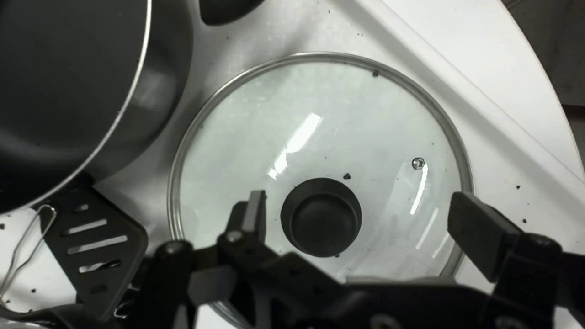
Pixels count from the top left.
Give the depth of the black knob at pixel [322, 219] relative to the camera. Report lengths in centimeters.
24.2 cm.

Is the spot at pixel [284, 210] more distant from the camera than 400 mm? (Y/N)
N.

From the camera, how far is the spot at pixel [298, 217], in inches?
9.6 in.

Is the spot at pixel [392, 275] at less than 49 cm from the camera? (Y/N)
Y.

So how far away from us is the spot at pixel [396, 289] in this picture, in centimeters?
9.4 cm.

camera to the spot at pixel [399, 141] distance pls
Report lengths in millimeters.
280 mm.

